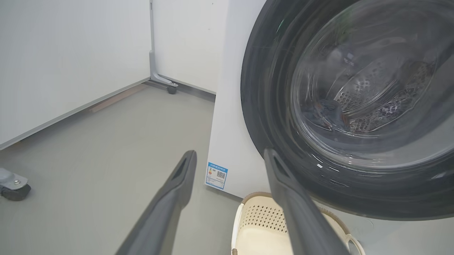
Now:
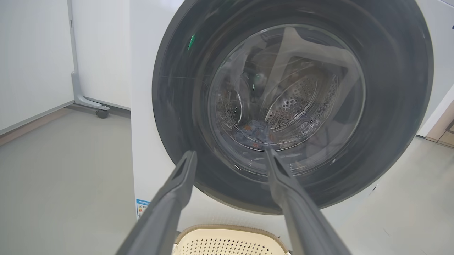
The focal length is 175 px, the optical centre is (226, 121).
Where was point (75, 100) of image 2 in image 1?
[151, 77]
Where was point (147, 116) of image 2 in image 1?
[232, 86]
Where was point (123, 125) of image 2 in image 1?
[189, 102]
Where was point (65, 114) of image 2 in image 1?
[143, 88]
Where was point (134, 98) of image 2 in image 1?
[222, 70]
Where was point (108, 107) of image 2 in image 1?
[176, 84]
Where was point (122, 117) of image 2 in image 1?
[188, 94]
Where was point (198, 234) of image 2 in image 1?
[260, 201]
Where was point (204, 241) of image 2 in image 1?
[264, 208]
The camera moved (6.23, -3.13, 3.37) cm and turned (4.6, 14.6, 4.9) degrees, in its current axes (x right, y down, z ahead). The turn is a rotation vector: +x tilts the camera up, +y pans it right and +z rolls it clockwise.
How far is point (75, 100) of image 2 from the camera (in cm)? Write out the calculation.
Match in image 1: (151, 77)
Lens distortion: too large to triangulate
Estimated depth ≈ 92.7 cm
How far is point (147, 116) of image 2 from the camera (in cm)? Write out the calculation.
Match in image 1: (232, 86)
Lens distortion: small
Corrected for the turn = (232, 86) rotated by (-4.6, -14.6, -4.9) degrees = (185, 101)
Parallax in x = 185 - 147 = 38 px
Pixels from centre = 185 - 226 = -41 px
Depth = (focal length × move right - pixels from centre × move ahead) / parallax = (175 × 6.23 - (-41) × 3.37) / 38 = (1090.25 - (-138.17)) / 38 = 1228.42 / 38 = 32.3 cm
